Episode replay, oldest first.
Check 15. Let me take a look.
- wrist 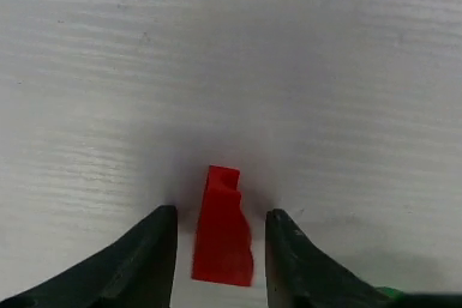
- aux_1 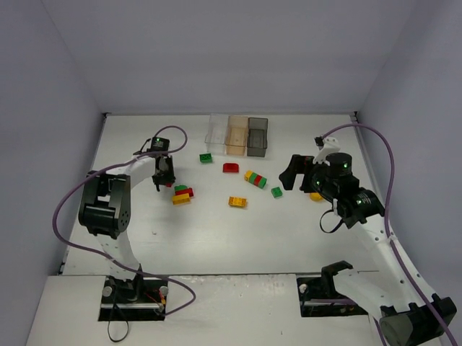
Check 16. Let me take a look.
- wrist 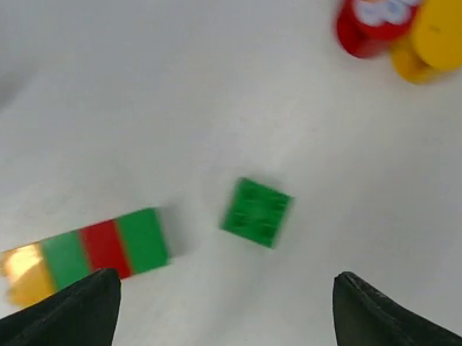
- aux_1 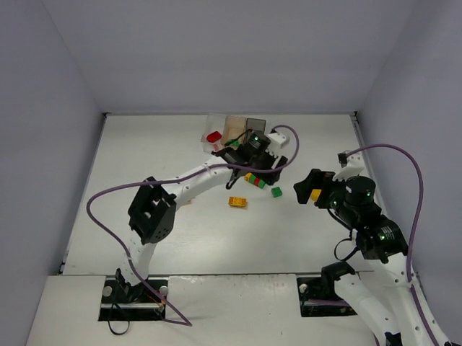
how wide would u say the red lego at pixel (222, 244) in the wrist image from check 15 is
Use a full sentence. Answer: To grasp the red lego at pixel (222, 244) in the wrist image from check 15, the gripper must open about 16 mm.
